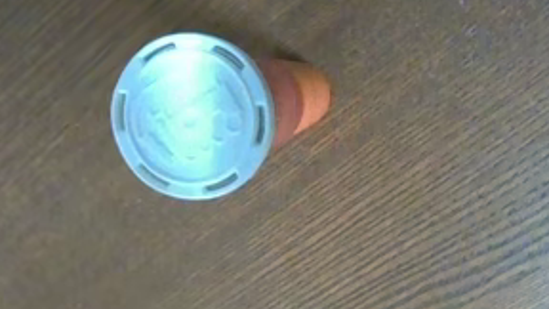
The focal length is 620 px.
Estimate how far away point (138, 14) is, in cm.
26.5
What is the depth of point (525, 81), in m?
0.25
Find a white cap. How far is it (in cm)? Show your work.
Pixel: (191, 109)
Edges: (192, 33), (192, 199)
Size in the image = 199 − 33 = 166 px
Physical size ≈ 3.4 cm
Distance from the camera = focal length × physical size ÷ size in the image = 620 × 3.4 ÷ 166 = 12.7 cm
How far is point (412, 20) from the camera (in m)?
0.25
